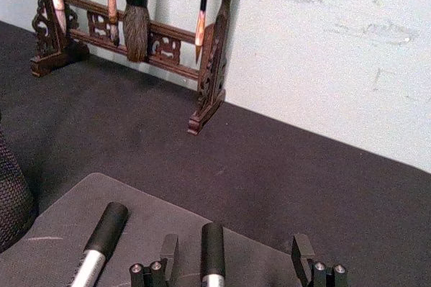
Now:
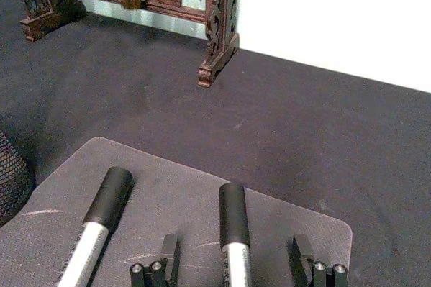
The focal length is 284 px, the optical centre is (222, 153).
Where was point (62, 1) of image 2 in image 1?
[71, 44]
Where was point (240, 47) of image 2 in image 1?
[225, 100]
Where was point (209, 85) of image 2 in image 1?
[197, 133]
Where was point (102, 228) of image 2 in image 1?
[101, 255]
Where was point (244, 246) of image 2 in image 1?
[221, 277]
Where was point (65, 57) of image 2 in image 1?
[68, 94]
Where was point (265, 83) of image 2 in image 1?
[245, 135]
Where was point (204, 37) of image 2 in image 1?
[195, 89]
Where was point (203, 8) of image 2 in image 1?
[197, 68]
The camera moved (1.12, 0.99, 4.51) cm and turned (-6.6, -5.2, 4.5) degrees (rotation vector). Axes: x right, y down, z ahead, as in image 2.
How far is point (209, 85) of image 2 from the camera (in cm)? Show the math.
Match in image 1: (197, 133)
Lens distortion: small
With the camera's turn undone = (197, 133) rotated by (6.6, 5.2, -4.5) degrees = (220, 101)
Parallax in y = 101 - 85 = 16 px
Pixels from centre = 101 - 153 = -52 px
Depth = (focal length · move down - pixels from centre · move ahead) / parallax = (284 · 0.99 - (-52) · 4.51) / 16 = (281.16 - (-234.52)) / 16 = 515.68 / 16 = 32.2 cm
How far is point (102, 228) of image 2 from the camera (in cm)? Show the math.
Match in image 1: (101, 255)
Lens distortion: small
With the camera's turn undone = (101, 255) rotated by (6.6, 5.2, -4.5) degrees = (140, 224)
Parallax in x = 140 - 102 = 38 px
Pixels from centre = 140 - 222 = -82 px
Depth = (focal length · move right - pixels from centre · move ahead) / parallax = (284 · 1.12 - (-82) · 4.51) / 38 = (318.08 - (-369.82)) / 38 = 687.9 / 38 = 18.1 cm
